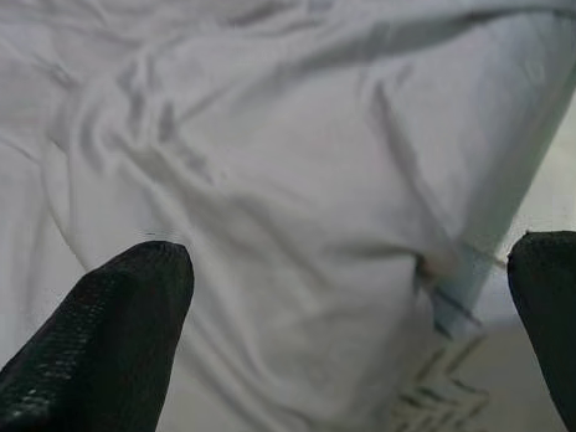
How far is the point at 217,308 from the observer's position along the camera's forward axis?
0.229 meters

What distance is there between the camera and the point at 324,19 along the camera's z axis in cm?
30.4

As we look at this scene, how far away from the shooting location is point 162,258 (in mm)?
92

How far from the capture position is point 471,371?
28.0 cm

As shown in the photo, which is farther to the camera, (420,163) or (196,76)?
(196,76)

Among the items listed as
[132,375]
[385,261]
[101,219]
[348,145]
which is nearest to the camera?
[132,375]

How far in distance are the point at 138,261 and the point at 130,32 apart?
473mm

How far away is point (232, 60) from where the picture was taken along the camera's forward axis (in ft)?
0.989

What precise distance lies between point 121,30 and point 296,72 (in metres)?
0.316

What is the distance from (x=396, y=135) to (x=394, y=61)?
0.052m

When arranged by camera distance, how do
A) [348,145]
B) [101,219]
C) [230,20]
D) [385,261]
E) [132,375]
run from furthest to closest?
[230,20], [101,219], [348,145], [385,261], [132,375]

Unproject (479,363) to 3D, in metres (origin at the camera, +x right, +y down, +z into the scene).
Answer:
(0.108, 0.083, 0.274)

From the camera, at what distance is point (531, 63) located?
240mm

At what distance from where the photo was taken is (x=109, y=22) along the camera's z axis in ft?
1.743

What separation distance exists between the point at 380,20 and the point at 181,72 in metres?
0.123

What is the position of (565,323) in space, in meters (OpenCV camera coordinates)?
(0.045, 0.018, 0.078)

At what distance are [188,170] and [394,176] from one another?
10.6cm

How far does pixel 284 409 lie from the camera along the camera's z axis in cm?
21.8

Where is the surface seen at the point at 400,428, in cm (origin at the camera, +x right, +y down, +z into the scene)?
(7.3, 14.0, 32.2)

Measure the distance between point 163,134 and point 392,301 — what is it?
0.155 metres

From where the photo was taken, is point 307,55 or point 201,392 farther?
point 307,55

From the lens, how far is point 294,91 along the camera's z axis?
26.2 cm

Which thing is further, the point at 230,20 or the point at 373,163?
the point at 230,20
